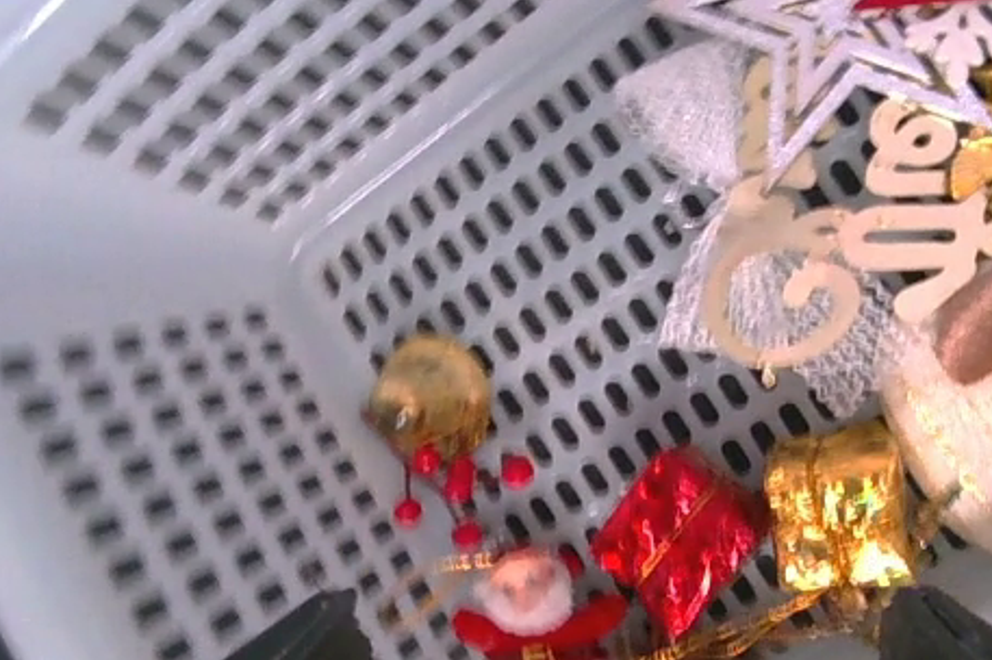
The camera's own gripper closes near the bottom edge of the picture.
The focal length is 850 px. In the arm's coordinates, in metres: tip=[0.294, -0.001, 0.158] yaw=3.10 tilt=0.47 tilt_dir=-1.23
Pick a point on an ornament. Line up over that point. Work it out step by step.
Ornament: pixel (687, 528)
Where the gripper would land: (716, 459)
Offset right in the image ≈ -0.005 m
Offset up in the image ≈ -0.015 m
Image right, in the arm's axes = (cos(yaw), sin(yaw)) = (cos(3.10), sin(3.10)) = (-0.999, 0.042)
Image up, in the arm's axes = (-sin(yaw), cos(yaw)) = (-0.042, -0.999)
Move = offset right × image right + offset up × image up = -0.005 × (-0.999, 0.042) + (-0.015) × (-0.042, -0.999) = (0.006, 0.015) m
Target = tip + move = (0.294, -0.001) + (0.006, 0.015) = (0.300, 0.014) m
Length of the move = √(0.006² + 0.015²) = 0.016 m
Lined up to begin with (within 0.02 m)? 0.016 < 0.02, so yes
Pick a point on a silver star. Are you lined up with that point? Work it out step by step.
Silver star: pixel (789, 14)
Where the gripper would land: (716, 459)
Offset right in the image ≈ 0.019 m
Offset up in the image ≈ 0.113 m
Image right, in the arm's axes = (cos(yaw), sin(yaw)) = (cos(3.10), sin(3.10)) = (-0.999, 0.042)
Image up, in the arm's axes = (-sin(yaw), cos(yaw)) = (-0.042, -0.999)
Move = offset right × image right + offset up × image up = 0.019 × (-0.999, 0.042) + 0.113 × (-0.042, -0.999) = (-0.024, -0.112) m
Target = tip + move = (0.294, -0.001) + (-0.024, -0.112) = (0.270, -0.113) m
Length of the move = √((-0.024)² + (-0.112)²) = 0.115 m
Lined up (within 0.02 m)? 0.115 ≥ 0.02, so no
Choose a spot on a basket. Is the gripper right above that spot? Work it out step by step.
Basket: pixel (272, 118)
Where the gripper would land: (716, 459)
Offset right in the image ≈ -0.111 m
Offset up in the image ≈ 0.087 m
Image right, in the arm's axes = (cos(yaw), sin(yaw)) = (cos(3.10), sin(3.10)) = (-0.999, 0.042)
Image up, in the arm's axes = (-sin(yaw), cos(yaw)) = (-0.042, -0.999)
Move = offset right × image right + offset up × image up = -0.111 × (-0.999, 0.042) + 0.087 × (-0.042, -0.999) = (0.107, -0.092) m
Target = tip + move = (0.294, -0.001) + (0.107, -0.092) = (0.401, -0.093) m
Length of the move = √(0.107² + (-0.092)²) = 0.141 m
Lined up (within 0.02 m)? 0.141 ≥ 0.02, so no
